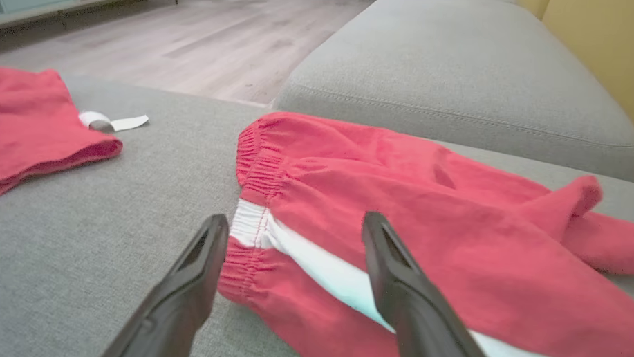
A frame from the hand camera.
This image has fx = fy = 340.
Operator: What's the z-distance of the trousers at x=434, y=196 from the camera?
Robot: roughly 16.7 centimetres
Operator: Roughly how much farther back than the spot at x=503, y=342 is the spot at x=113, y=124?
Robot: roughly 17.7 centimetres
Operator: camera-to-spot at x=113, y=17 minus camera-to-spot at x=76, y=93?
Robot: roughly 187.5 centimetres
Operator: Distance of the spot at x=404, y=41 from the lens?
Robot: roughly 67.7 centimetres
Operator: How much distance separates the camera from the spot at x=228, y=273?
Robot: roughly 14.9 centimetres
